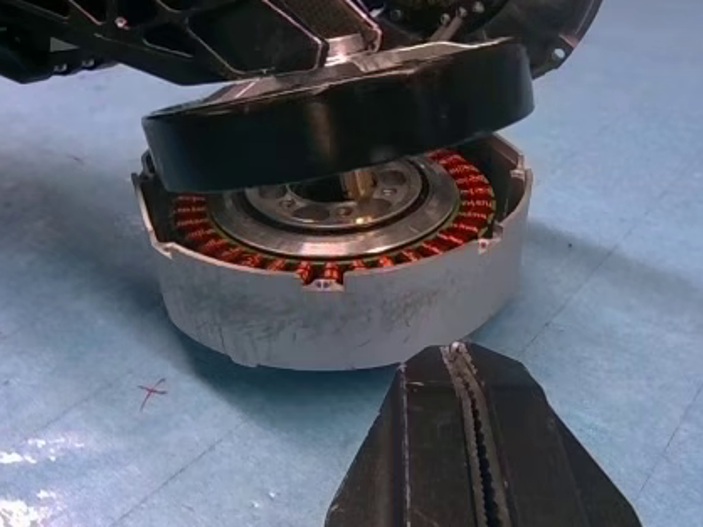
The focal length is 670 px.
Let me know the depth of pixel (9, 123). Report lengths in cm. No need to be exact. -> 27
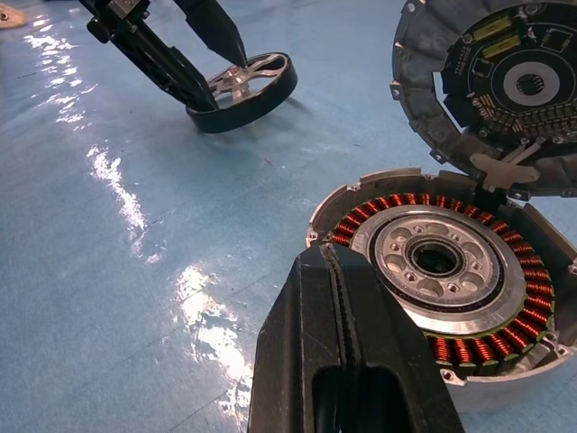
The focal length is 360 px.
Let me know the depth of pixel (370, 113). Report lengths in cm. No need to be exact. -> 26
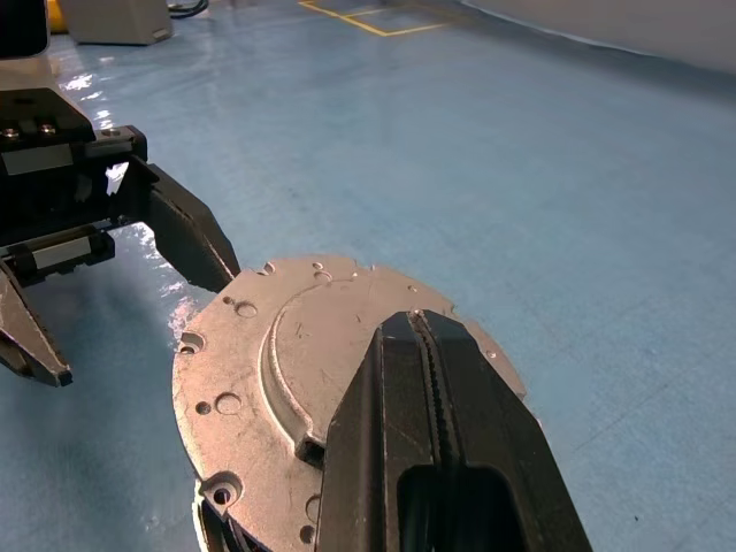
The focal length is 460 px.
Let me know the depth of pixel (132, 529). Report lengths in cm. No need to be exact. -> 14
